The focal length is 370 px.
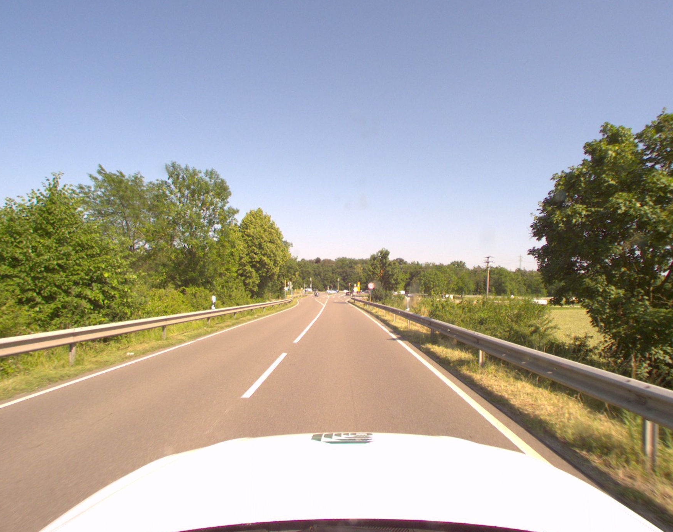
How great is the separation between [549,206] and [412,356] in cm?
506

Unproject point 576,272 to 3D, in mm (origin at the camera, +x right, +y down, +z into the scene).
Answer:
(6531, 201, 10236)

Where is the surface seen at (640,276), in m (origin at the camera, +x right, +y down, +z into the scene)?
(7.31, 0.26, 9.04)

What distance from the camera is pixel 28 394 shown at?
5.67 m

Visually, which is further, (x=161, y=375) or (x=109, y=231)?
(x=109, y=231)

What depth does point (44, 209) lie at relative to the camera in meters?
11.3

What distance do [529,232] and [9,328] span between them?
12042mm

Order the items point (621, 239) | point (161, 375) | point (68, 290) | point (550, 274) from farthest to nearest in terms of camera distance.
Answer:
point (68, 290) → point (550, 274) → point (621, 239) → point (161, 375)

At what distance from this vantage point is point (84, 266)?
11736 mm

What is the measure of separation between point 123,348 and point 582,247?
1191cm

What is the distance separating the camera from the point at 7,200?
38.6 feet

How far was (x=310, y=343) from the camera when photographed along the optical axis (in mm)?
11014

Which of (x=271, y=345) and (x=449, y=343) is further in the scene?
(x=449, y=343)

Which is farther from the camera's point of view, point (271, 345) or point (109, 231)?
point (109, 231)

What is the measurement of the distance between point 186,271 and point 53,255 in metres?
13.4

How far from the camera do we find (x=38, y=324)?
34.5ft

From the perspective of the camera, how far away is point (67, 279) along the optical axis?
1111cm

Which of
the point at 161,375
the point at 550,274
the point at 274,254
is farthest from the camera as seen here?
the point at 274,254

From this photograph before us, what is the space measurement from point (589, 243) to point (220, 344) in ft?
32.1

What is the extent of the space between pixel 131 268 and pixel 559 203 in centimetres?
1424

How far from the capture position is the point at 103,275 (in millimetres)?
11473

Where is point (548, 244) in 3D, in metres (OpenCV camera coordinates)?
(5.95, -0.58, 10.62)

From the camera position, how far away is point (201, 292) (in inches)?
907
